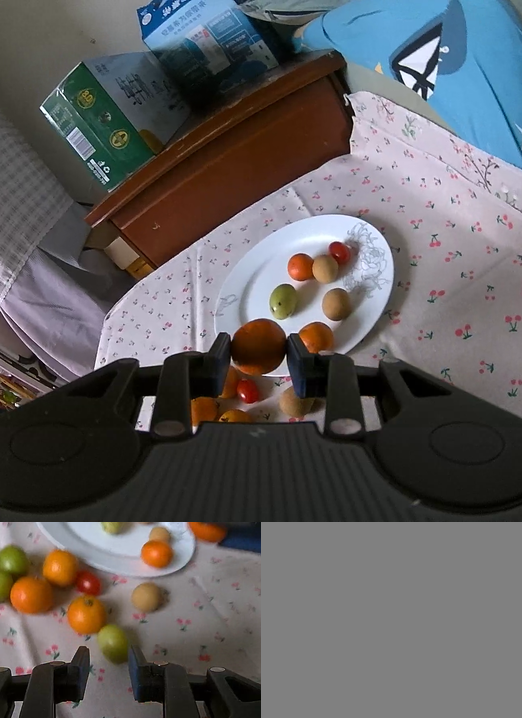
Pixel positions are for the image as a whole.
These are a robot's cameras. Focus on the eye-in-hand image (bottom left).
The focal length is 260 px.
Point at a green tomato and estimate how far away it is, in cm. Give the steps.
Pixel: (113, 642)
Opposite edges: (112, 624), (112, 663)
Apparent size = 663 - 624 = 39 px
Real size ~ 3.0 cm
Distance = focal length * real size / apparent size = 260 * 3.0 / 39 = 20.0 cm
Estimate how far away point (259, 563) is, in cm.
35.3
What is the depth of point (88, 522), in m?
0.292
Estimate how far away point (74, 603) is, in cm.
19.8
